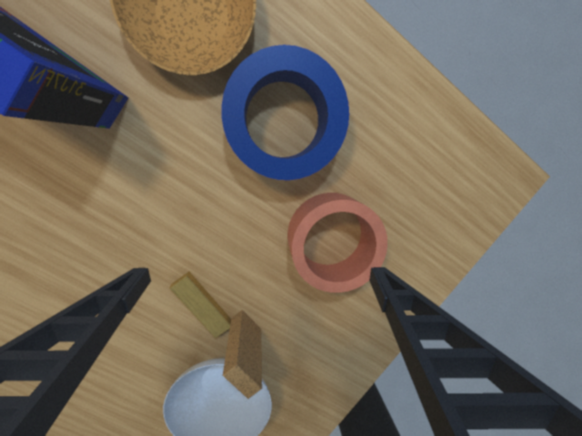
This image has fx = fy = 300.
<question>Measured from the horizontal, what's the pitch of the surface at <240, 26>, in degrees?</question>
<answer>49</answer>
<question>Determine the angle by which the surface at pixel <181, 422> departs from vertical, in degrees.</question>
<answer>29</answer>
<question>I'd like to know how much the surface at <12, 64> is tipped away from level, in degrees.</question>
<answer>0</answer>
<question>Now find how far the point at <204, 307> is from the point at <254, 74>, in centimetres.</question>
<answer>25.1</answer>
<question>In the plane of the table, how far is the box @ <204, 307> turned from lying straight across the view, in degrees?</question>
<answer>55</answer>
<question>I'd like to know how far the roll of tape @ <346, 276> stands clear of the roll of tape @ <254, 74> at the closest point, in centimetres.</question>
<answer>3.1</answer>
